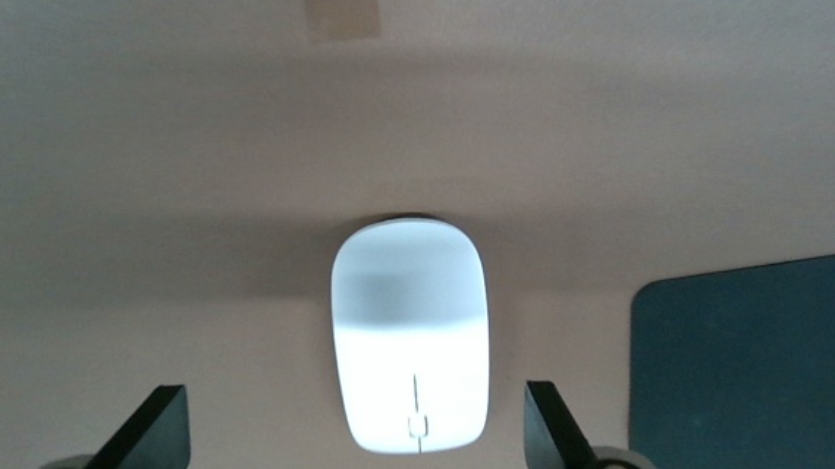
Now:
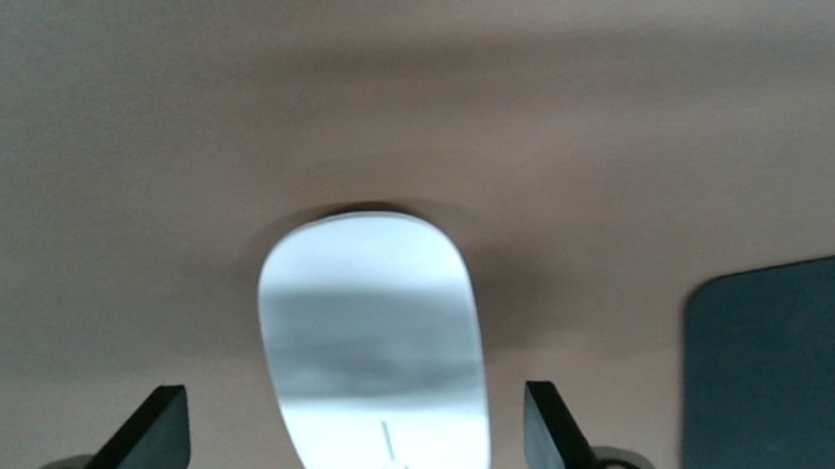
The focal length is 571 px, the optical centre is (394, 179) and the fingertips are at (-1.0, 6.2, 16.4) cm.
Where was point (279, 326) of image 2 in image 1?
[343, 303]
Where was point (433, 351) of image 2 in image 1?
[454, 329]
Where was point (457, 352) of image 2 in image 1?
[471, 331]
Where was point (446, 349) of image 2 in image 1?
[464, 329]
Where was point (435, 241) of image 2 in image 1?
[462, 242]
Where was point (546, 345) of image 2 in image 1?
[532, 332]
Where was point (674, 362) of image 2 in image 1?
[623, 350]
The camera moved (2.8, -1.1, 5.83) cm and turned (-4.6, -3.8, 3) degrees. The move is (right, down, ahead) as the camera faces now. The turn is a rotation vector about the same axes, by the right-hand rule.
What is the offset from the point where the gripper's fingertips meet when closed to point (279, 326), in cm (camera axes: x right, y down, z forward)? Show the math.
In image 1: (343, 303)
Lens distortion: small
Without the rotation = (343, 303) rotated by (4.6, 3.8, -3) degrees = (387, 257)
Shift in x = 387 - 279 = 108 px
Pixels from centre = 387 - 394 = -7 px
Depth = (focal length · move right - pixels from centre · move ahead) / shift = (571 · 2.8 - (-7) · 5.83) / 108 = (1598.8 - (-40.81)) / 108 = 1639.61 / 108 = 15.2 cm
Right of the camera = (x - centre x) · depth / focal length = (279 - 394) · 15.2 / 571 = -3.1 cm
Down from the camera = (y - centre y) · depth / focal length = (326 - 179) · 15.2 / 571 = 3.9 cm
Offset = (right, down, depth) - fingertips = (-3.1, 3.9, 15.2) - (-1.0, 6.2, 16.4) = (-2.1, -2.3, -1.2) cm
Between the fingers? no
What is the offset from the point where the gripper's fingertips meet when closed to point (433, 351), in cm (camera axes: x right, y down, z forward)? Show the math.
In image 1: (454, 329)
Lens distortion: small
Without the rotation = (454, 329) rotated by (4.6, 3.8, -3) degrees = (498, 278)
Shift in y = 278 - 351 = -73 px
Pixels from centre = 278 - 179 = 99 px
Depth = (focal length · move down - pixels from centre · move ahead) / shift = (571 · (-1.1) - 99 · 5.83) / (-73) = (-628.1 - 577.17) / (-73) = -1205.27 / (-73) = 16.5 cm
Right of the camera = (x - centre x) · depth / focal length = (433 - 394) · 16.5 / 571 = 1.1 cm
Down from the camera = (y - centre y) · depth / focal length = (351 - 179) · 16.5 / 571 = 5.0 cm
Offset = (right, down, depth) - fingertips = (1.1, 5.0, 16.5) - (-1.0, 6.2, 16.4) = (2.1, -1.2, 0.1) cm
Between the fingers? maybe
